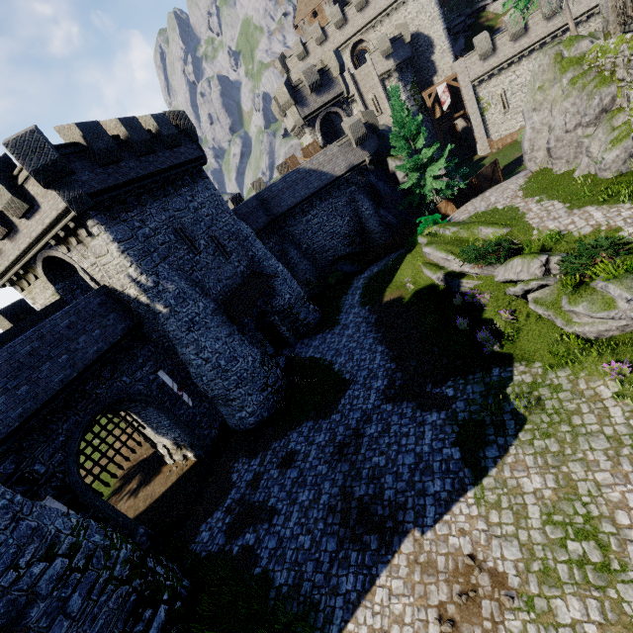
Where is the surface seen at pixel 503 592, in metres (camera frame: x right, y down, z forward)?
(4.47, 6.60, 7.55)

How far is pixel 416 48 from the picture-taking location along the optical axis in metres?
40.6

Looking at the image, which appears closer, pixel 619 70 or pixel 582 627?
pixel 582 627

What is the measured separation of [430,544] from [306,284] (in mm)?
24144

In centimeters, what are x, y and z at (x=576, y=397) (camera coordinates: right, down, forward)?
(838, 260, 1021)

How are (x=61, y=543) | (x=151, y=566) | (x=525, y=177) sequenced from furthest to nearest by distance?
(x=525, y=177), (x=151, y=566), (x=61, y=543)

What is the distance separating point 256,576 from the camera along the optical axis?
11.5m

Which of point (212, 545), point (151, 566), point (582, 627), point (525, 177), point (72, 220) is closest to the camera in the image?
point (582, 627)

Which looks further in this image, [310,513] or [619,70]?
[619,70]

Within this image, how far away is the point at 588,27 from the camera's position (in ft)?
105

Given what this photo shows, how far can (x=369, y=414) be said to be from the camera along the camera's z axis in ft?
48.4

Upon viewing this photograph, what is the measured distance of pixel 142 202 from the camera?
16672mm

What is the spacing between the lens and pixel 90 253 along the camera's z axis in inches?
620

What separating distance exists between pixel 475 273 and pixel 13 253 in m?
24.4

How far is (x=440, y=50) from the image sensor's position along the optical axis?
40156mm

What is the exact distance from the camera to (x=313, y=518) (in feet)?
39.5

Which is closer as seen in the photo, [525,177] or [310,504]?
[310,504]

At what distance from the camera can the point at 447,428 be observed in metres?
11.7

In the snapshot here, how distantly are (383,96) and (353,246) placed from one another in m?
23.3

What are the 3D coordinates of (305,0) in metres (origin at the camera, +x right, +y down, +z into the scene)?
(-1.75, -48.58, 48.66)

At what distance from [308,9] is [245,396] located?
5988 centimetres

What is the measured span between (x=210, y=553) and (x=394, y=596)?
331 inches

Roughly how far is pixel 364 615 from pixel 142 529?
11.6 m
